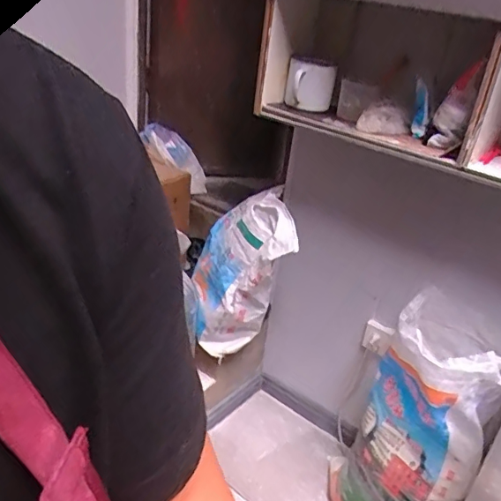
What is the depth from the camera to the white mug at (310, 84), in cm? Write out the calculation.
Edge pixels: (315, 59), (306, 111)
Actual size parallel to the image plane ≈ 14.2 cm
Apparent size = √((315 - 306)² + (111 - 59)²) = 53 px
Focal length ≈ 500 px
Distance from the camera = focal length × actual size / apparent size = 500 × 14.2 / 53 = 134.0 cm
